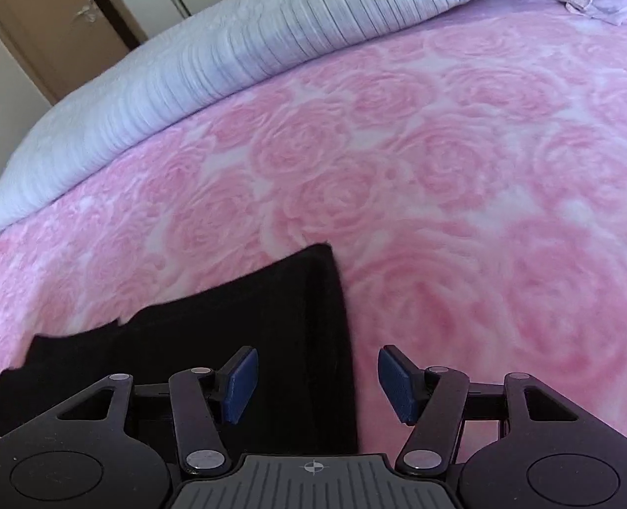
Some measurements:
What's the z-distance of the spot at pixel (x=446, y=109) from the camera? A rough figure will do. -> About 32 centimeters from the camera.
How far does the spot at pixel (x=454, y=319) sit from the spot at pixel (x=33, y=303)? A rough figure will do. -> The distance is about 59 centimeters.
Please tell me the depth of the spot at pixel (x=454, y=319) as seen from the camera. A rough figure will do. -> Estimated at 19 centimeters.
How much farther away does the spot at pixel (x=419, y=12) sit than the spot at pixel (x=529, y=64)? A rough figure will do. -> I'd say 13 centimeters.
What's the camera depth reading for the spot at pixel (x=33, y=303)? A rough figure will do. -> Close to 46 centimeters.
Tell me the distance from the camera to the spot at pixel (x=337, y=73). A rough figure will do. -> The camera is 46 centimeters from the spot at pixel (x=337, y=73).
